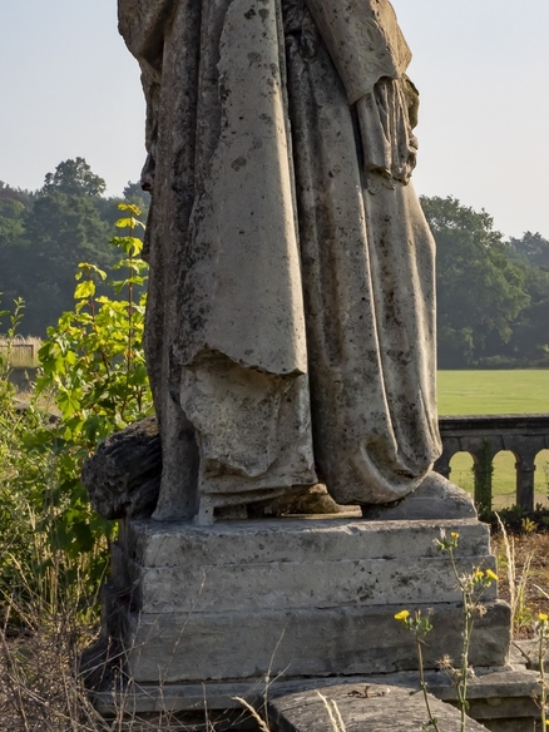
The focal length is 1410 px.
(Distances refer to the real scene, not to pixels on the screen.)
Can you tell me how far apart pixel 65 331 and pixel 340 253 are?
463 centimetres

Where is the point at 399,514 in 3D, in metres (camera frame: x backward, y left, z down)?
(-4.19, -0.37, 0.43)

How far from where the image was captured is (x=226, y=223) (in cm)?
395

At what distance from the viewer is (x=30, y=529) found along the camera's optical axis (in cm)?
793

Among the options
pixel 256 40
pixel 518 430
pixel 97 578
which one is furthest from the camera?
pixel 518 430

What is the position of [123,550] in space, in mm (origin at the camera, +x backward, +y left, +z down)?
(-4375, 455, 553)

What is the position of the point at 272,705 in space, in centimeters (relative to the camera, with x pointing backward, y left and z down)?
(-382, 0, 88)

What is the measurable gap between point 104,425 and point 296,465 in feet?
12.7

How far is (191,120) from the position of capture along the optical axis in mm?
4248

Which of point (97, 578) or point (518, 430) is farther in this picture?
point (518, 430)

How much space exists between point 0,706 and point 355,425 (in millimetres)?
1239

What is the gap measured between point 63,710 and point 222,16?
6.43ft

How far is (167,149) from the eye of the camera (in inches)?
169

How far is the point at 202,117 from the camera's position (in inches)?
162

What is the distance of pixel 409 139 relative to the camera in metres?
4.24

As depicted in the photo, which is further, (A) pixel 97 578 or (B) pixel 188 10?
(A) pixel 97 578

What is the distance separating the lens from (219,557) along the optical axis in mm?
3931

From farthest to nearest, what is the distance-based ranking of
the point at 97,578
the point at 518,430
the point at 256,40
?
the point at 518,430, the point at 97,578, the point at 256,40

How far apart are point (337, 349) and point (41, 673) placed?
121 centimetres

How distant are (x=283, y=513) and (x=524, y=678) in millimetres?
827

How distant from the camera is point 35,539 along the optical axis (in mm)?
7534

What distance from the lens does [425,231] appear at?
14.1 feet

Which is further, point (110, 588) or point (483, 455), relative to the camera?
point (483, 455)
